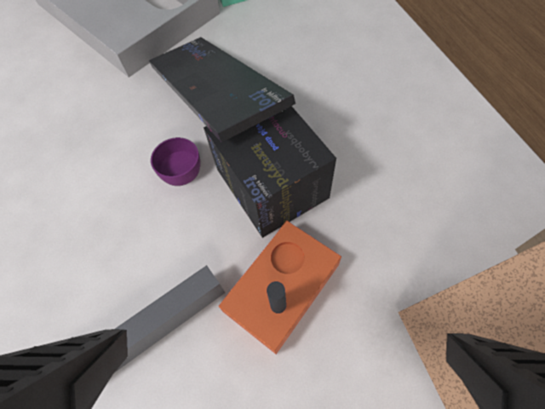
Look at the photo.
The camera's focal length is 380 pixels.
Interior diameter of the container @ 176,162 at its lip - 36 millimeters
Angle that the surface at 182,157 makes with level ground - 0 degrees
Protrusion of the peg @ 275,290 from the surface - 37 millimeters
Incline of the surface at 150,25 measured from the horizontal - 1 degree
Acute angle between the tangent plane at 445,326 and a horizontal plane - 46 degrees
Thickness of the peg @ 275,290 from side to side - 10 millimeters
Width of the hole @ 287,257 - 23 millimeters
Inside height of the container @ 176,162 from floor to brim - 15 millimeters
